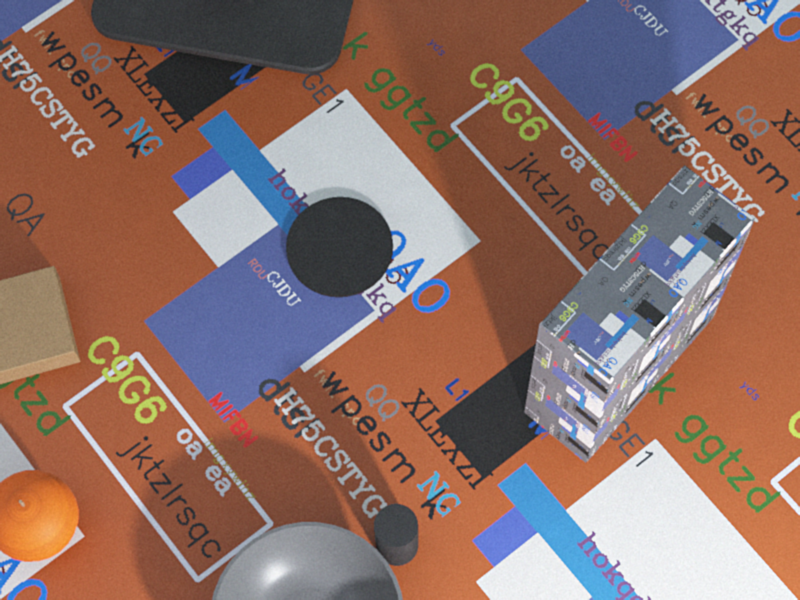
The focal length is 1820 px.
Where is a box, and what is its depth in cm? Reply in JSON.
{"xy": [634, 312], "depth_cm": 125.3}
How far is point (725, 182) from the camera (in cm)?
150.9
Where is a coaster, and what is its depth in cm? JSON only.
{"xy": [339, 247], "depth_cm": 148.8}
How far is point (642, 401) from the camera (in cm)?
144.2
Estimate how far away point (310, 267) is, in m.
1.482
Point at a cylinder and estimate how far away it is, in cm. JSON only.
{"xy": [396, 534], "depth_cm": 134.2}
